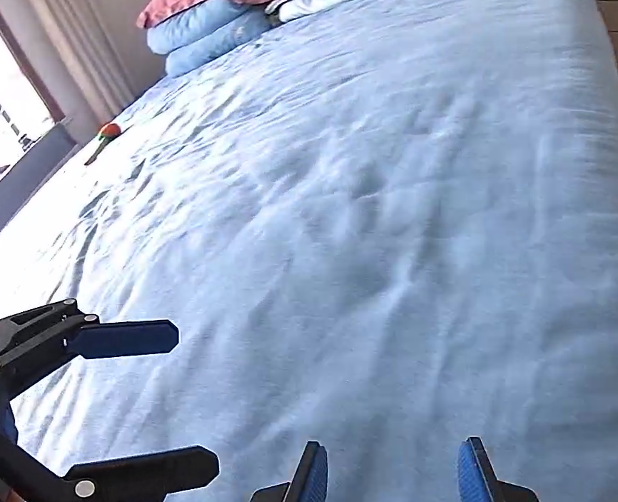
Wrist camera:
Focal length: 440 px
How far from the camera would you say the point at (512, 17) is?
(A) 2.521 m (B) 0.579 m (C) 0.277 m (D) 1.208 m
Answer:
B
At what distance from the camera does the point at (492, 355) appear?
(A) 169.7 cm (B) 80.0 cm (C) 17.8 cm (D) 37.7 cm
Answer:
C
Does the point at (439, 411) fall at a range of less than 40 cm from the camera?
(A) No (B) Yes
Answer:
B
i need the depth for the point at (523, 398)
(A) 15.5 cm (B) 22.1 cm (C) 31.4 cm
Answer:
A
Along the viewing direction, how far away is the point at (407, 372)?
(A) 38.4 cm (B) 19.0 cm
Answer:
B
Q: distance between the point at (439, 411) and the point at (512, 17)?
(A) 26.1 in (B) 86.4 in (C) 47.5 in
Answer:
A
